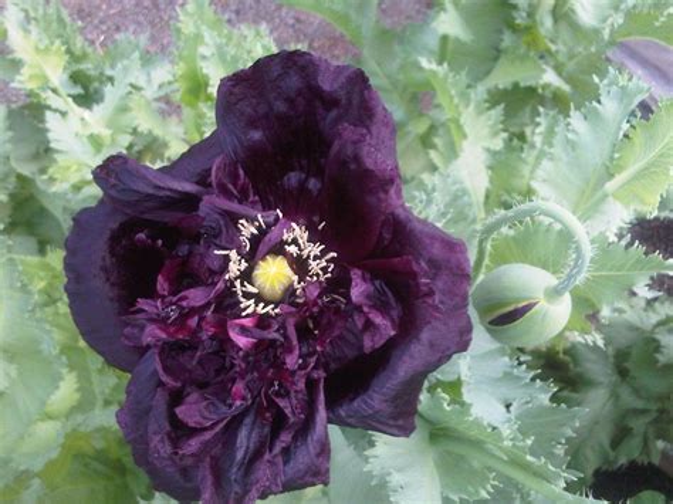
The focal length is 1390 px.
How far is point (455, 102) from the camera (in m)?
0.442
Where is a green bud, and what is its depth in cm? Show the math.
Position in the image: (521, 305)
Edge pixels: (473, 291), (567, 318)
Size in the image = √((567 - 473)² + (318 - 291)²) = 98 px
Real size ≈ 2.6 cm
Depth = focal length · real size / size in the image = 1390 · 2.6 / 98 = 36.9 cm
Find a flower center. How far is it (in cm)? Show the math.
Position in the image: (274, 264)
Edge pixels: (230, 287), (323, 225)
Size in the image = √((323 - 230)² + (287 - 225)²) = 112 px
Real size ≈ 2.8 cm
Depth = focal length · real size / size in the image = 1390 · 2.8 / 112 = 34.7 cm
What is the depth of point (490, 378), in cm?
39.8
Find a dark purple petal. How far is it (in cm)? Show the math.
Position in the image: (121, 273)
Edge pixels: (84, 338), (215, 134)
Size in the image = √((215 - 84)² + (338 - 134)²) = 242 px
Real size ≈ 6.2 cm
Depth = focal length · real size / size in the image = 1390 · 6.2 / 242 = 35.6 cm
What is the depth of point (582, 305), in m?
0.439
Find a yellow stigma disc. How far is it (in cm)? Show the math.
Position in the image: (273, 277)
Edge pixels: (271, 301), (273, 256)
Size in the image = √((273 - 271)² + (301 - 256)²) = 45 px
Real size ≈ 1.1 cm
Depth = focal length · real size / size in the image = 1390 · 1.1 / 45 = 34.0 cm
